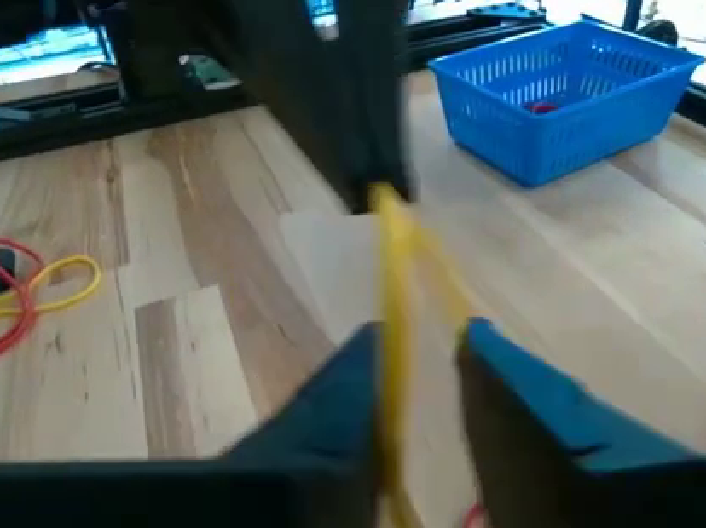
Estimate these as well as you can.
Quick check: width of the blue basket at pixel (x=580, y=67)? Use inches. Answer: 6.5
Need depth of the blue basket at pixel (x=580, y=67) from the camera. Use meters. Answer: 0.442
